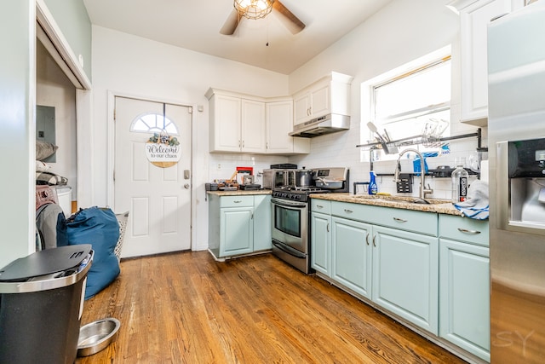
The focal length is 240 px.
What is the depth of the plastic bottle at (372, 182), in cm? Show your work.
Endpoints: (372, 171), (372, 195)
True size ≈ 26.1 cm
Size in the image = 195 - 171 = 24 px
Depth = focal length * true size / size in the image = 240 * 26.1 / 24 = 261.0 cm
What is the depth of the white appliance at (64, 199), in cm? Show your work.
Endpoints: (63, 185), (68, 217)
True size ≈ 32.5 cm
Size in the image = sqrt((68 - 63)^2 + (217 - 185)^2) = 32 px
Depth = focal length * true size / size in the image = 240 * 32.5 / 32 = 243.8 cm
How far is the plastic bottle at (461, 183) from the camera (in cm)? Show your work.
Endpoints: (460, 158), (460, 201)
True size ≈ 33.5 cm
Size in the image = 201 - 158 = 43 px
Depth = focal length * true size / size in the image = 240 * 33.5 / 43 = 187.0 cm
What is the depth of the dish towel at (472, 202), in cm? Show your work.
Endpoints: (475, 179), (475, 219)
True size ≈ 23.2 cm
Size in the image = 219 - 179 = 40 px
Depth = focal length * true size / size in the image = 240 * 23.2 / 40 = 139.2 cm
